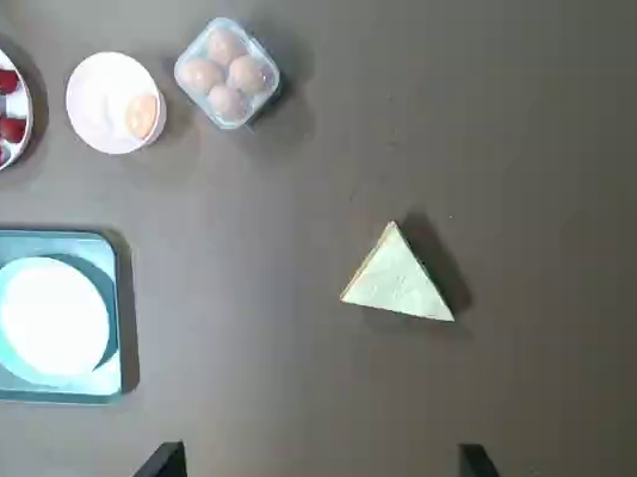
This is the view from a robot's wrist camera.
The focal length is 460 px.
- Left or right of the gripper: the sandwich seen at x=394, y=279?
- The sandwich seen at x=394, y=279 lies to the gripper's right.
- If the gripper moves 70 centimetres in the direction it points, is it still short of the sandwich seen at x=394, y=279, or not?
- No.
